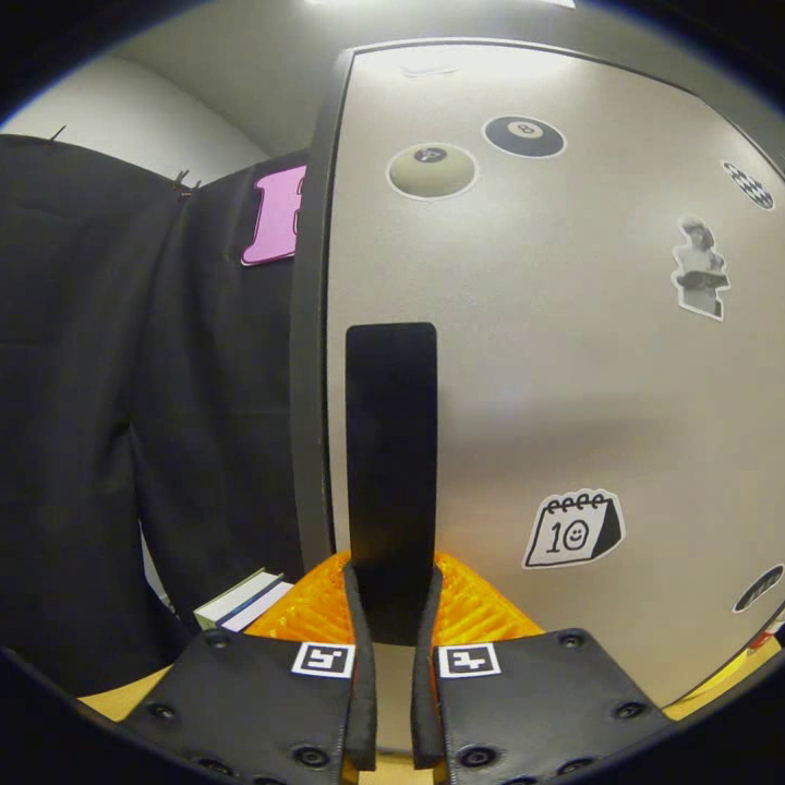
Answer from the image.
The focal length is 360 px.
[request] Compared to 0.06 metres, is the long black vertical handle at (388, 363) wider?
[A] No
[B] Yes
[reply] [A]
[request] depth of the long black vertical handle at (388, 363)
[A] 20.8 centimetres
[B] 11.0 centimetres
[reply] [B]
